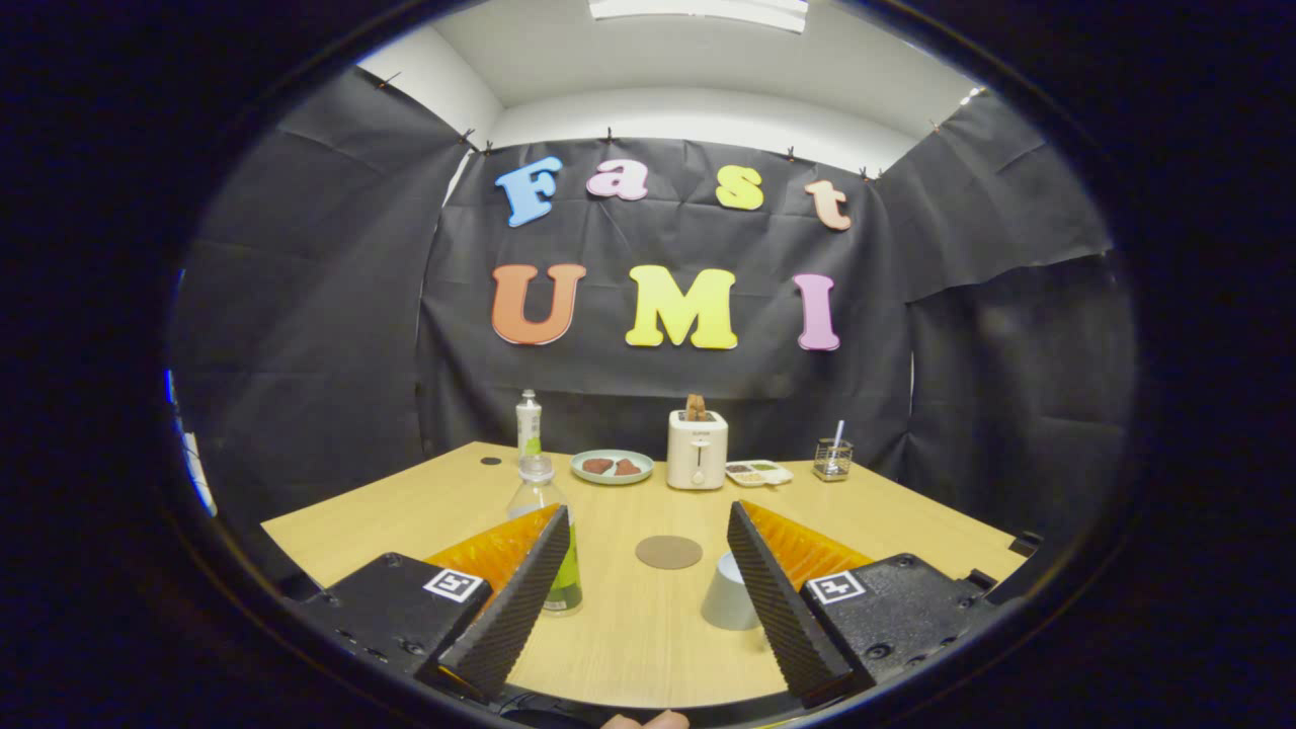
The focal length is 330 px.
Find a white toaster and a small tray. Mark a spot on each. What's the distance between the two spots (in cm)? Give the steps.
White toaster: at (697, 449), depth ~ 65.4 cm
Small tray: at (758, 473), depth ~ 72.3 cm
Difference across the image ~ 18.9 cm
Depth difference = 72.3 - 65.4 = 6.9 cm
Total distance = sqrt(difference across the image**2 + depth difference**2) = sqrt(18.9**2 + 6.9**2) = 20.1 cm
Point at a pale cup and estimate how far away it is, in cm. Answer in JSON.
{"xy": [730, 595], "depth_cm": 22.0}
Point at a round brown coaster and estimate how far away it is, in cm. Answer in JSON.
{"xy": [668, 552], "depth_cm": 39.1}
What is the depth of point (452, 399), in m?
0.928
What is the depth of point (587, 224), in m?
1.009
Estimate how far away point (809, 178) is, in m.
1.034
